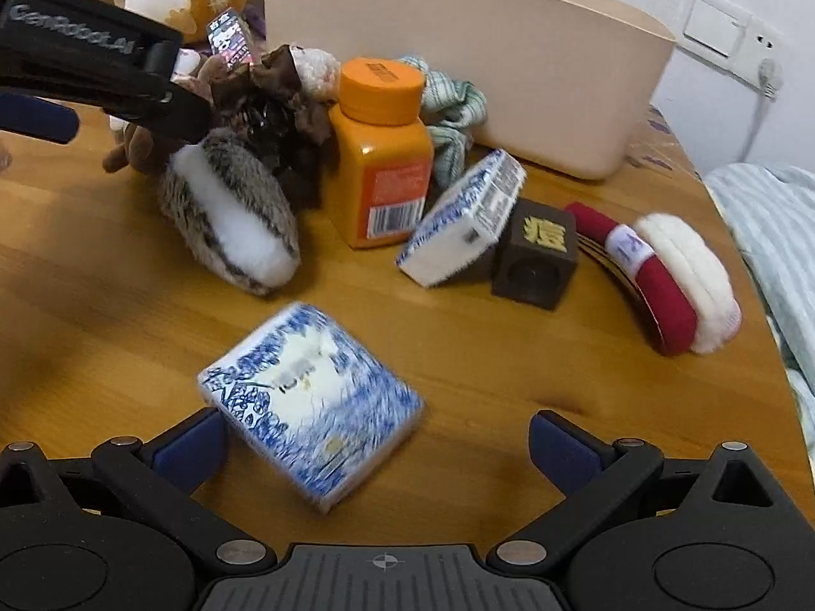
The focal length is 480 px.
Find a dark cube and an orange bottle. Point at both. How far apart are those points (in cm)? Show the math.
Dark cube: at (537, 256), depth ~ 19.5 cm
Orange bottle: at (384, 157), depth ~ 18.9 cm
Difference in the image plane ~ 7.6 cm
Depth difference = 19.5 - 18.9 = 0.6 cm
Straight-line distance = sqrt(difference in the image plane**2 + depth difference**2) = sqrt(7.6**2 + 0.6**2) = 7.6 cm
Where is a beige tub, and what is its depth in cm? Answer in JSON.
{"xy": [451, 43], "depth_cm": 25.3}
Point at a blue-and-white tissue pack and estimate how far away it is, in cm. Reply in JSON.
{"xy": [311, 399], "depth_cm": 14.8}
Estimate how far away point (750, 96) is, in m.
0.429
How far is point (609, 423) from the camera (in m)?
0.174
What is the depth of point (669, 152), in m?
0.388
